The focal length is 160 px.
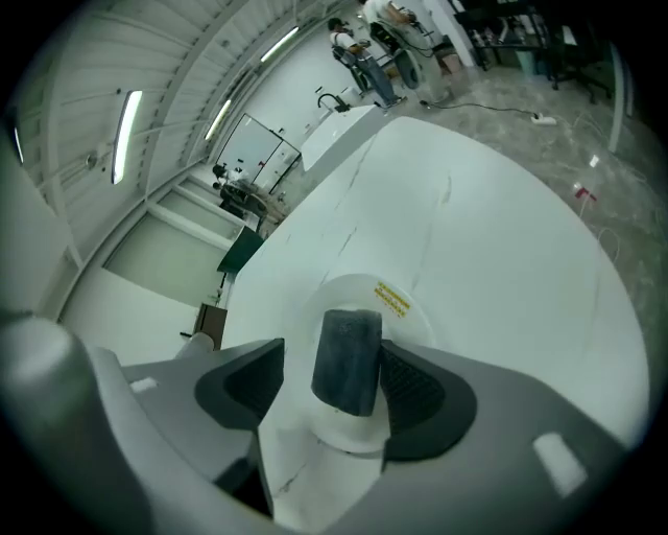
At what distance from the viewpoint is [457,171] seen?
0.120 m

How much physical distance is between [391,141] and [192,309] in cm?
340.5

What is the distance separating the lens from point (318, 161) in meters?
1.192

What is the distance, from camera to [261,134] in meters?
2.492

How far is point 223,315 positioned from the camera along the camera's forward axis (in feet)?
6.983

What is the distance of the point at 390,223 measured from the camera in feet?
0.530

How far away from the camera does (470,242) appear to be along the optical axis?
0.315ft

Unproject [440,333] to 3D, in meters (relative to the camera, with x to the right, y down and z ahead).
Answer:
(0.075, 0.047, 0.089)

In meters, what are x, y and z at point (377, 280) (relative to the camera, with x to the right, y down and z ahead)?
(0.042, 0.015, 0.137)

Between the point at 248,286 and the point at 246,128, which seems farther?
the point at 246,128

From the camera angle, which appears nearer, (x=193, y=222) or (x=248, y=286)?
(x=248, y=286)

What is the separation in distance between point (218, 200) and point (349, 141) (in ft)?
15.681

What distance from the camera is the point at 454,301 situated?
9.1cm

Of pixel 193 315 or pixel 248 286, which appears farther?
pixel 193 315

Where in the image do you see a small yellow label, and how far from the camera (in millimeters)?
[394, 300], 120 millimeters

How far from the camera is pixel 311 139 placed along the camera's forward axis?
202.6 centimetres

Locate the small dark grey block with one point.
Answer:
(350, 356)

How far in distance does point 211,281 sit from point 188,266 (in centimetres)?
58.2

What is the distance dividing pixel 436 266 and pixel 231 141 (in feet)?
13.256
